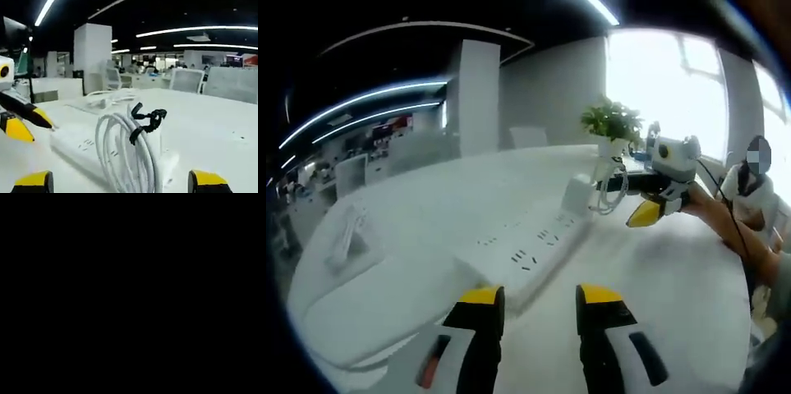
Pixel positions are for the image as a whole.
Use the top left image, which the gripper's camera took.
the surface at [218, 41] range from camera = 14 feet
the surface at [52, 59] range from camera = 17 feet
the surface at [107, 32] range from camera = 16 feet
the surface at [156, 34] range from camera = 16 feet
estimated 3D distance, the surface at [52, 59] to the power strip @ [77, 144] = 19 feet
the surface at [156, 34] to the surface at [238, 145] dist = 17 feet
